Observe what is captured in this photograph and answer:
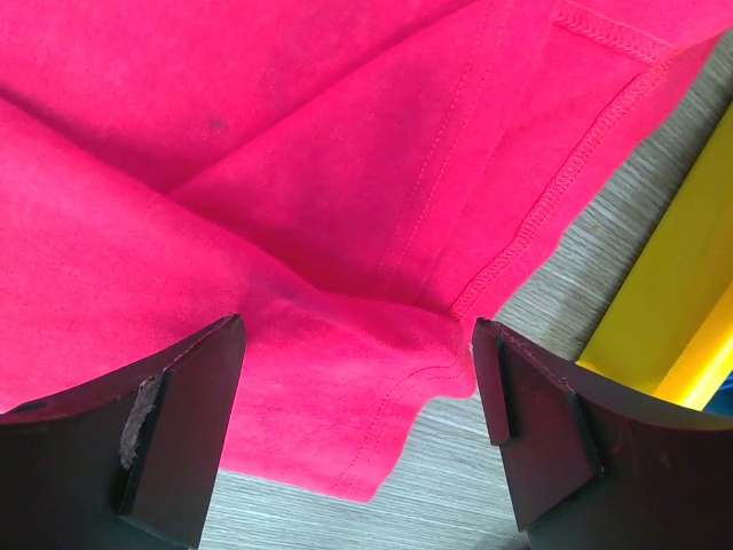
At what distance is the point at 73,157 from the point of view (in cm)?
12.5

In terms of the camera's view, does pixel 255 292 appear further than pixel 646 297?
No

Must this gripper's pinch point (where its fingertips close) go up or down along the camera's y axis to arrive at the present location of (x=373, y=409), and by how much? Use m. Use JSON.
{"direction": "down", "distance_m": 0.038}

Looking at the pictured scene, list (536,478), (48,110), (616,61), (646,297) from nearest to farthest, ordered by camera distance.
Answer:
(536,478) < (48,110) < (616,61) < (646,297)

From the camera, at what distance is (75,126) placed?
0.131 m

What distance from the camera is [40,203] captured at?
127 millimetres

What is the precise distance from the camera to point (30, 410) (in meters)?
0.071

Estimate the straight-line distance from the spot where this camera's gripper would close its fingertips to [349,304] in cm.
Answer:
1.4

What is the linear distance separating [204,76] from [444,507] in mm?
243

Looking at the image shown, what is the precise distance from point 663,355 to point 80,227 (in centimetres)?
21.2

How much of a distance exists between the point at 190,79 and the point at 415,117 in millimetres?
71

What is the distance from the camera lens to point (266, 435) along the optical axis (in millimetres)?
180

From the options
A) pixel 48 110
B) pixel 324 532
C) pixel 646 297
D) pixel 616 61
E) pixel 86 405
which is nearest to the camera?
pixel 86 405

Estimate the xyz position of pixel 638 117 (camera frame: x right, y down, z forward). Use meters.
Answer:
(0.104, -0.060, 0.171)

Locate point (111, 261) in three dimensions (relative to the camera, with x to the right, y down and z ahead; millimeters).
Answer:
(-79, -4, 138)

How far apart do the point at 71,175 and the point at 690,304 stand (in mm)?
217

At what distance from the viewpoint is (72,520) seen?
0.068m

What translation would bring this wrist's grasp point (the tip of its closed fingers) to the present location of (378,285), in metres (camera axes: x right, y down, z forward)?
(0.007, -0.014, 0.022)

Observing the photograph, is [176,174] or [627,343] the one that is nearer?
[176,174]

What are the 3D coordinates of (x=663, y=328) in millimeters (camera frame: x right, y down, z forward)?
(120, 22, 181)

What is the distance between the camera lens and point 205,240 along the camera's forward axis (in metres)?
0.139

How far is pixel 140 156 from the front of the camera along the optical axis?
0.139 m

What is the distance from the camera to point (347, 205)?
15.6 cm

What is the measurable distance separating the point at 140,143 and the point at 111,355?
71 millimetres

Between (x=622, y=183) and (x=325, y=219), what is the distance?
12.8cm

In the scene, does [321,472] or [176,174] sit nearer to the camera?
[176,174]

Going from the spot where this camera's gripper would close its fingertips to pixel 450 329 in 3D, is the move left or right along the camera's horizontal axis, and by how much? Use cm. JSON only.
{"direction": "right", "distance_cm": 3.5}
